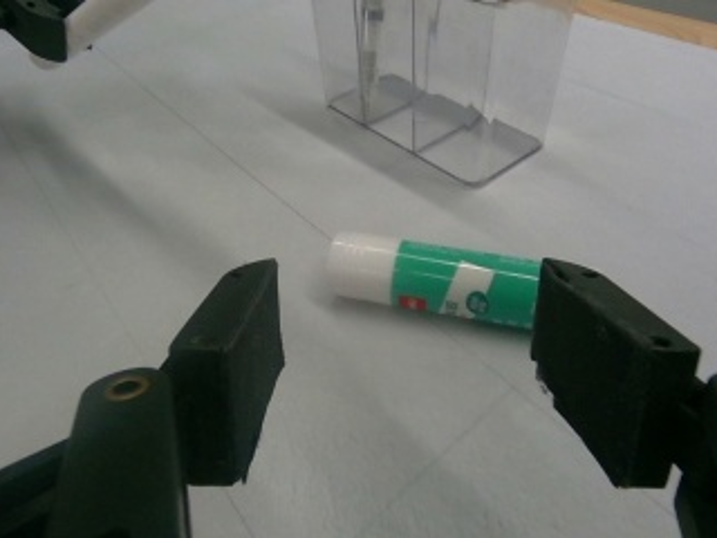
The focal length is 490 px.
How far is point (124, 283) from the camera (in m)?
0.212
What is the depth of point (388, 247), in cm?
17.9
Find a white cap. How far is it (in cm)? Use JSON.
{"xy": [359, 267], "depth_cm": 17.9}
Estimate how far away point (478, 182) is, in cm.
23.9
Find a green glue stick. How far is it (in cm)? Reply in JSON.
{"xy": [458, 283], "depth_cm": 17.0}
